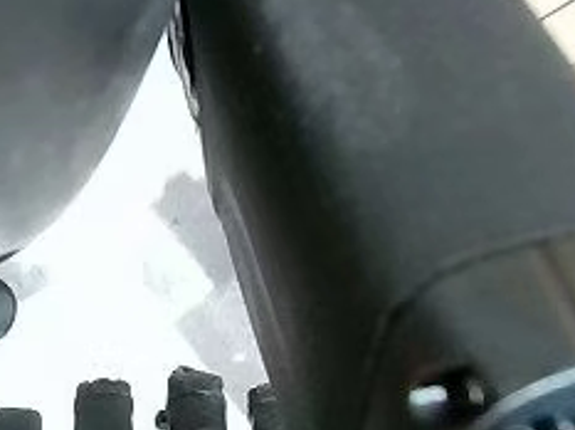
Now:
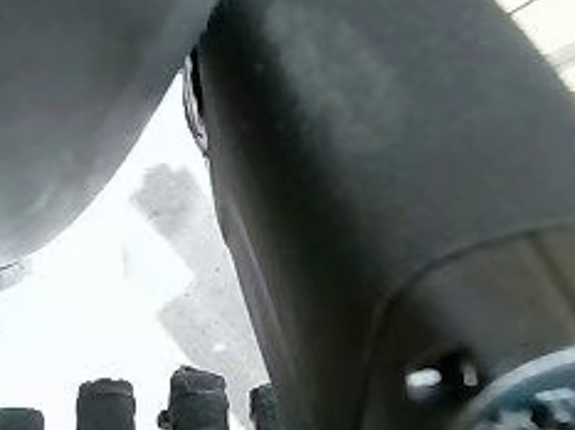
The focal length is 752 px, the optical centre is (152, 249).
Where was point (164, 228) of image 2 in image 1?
[184, 237]
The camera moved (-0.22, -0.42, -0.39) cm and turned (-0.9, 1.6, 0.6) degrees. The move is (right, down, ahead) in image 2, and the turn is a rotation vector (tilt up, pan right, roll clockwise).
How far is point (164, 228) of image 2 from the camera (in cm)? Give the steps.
Match in image 1: (184, 237)
Lens distortion: small
Without the rotation = (184, 237) rotated by (0.9, -1.6, -0.6) degrees = (163, 225)
Disparity in y = 225 - 228 = -3 px, too small to triangulate
Depth ≈ 75.6 cm
